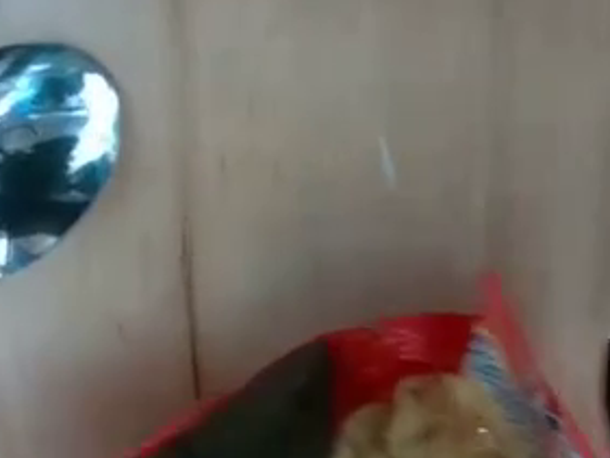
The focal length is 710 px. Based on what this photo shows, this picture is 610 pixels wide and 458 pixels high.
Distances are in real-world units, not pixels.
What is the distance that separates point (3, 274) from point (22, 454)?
0.151ft

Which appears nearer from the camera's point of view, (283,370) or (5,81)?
(283,370)

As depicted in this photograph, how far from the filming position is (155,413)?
138mm

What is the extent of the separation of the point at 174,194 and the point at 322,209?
0.025 meters

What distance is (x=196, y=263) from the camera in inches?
4.96

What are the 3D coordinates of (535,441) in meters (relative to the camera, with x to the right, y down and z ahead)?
(0.031, 0.029, 0.092)

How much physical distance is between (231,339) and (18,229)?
3.8 cm

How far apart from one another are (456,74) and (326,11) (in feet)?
0.071

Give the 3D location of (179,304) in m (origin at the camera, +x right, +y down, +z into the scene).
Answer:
(-0.022, 0.014, 0.129)

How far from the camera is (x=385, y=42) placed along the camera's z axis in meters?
0.107

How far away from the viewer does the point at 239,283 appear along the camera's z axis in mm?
125

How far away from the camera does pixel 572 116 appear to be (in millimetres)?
104

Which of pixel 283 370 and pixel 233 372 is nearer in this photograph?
pixel 283 370

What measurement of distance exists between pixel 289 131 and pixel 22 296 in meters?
0.059

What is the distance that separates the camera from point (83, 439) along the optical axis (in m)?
0.143

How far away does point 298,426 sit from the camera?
0.276ft

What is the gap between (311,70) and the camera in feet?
0.365

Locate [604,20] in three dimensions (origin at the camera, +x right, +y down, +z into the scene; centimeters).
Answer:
(4.3, -3.0, 9.9)

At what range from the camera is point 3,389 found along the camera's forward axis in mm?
144

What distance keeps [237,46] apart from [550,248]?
58 mm
